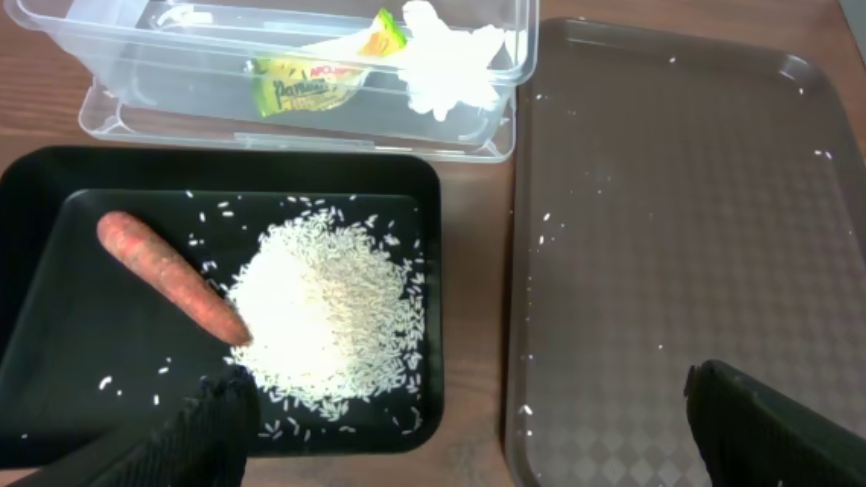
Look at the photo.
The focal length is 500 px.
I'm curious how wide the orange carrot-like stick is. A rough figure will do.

2 cm

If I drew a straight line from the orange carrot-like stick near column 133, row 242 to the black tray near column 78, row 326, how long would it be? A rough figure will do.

6 cm

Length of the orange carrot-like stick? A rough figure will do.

12 cm

